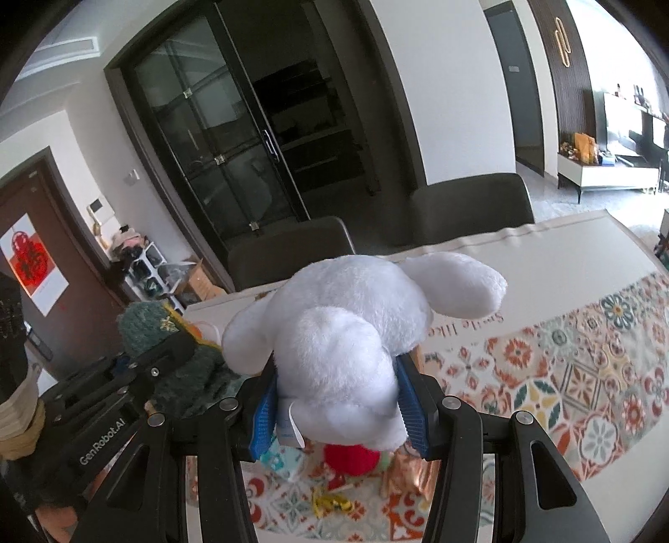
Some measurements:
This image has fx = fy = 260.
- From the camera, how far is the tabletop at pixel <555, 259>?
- 423mm
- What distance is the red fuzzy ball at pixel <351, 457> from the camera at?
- 259mm
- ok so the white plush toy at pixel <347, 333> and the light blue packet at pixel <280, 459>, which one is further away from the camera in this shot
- the light blue packet
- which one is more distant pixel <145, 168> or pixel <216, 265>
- pixel <216, 265>
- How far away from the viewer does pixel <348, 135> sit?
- 2728mm
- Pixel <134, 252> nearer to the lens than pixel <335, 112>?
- yes
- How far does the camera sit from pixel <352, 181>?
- 3112mm
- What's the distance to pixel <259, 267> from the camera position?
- 696mm
